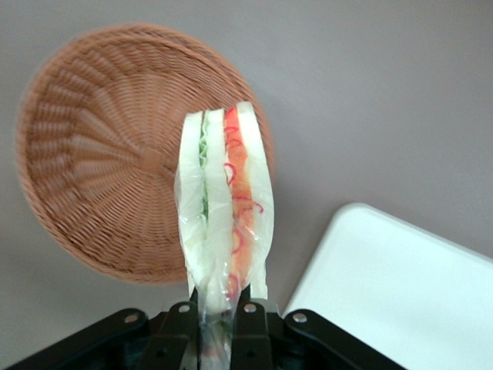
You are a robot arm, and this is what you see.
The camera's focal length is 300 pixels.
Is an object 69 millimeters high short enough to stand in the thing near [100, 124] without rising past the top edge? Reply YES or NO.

NO

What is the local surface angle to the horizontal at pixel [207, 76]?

approximately 62 degrees

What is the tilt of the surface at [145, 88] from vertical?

approximately 89 degrees

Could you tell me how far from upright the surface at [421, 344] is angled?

approximately 89 degrees

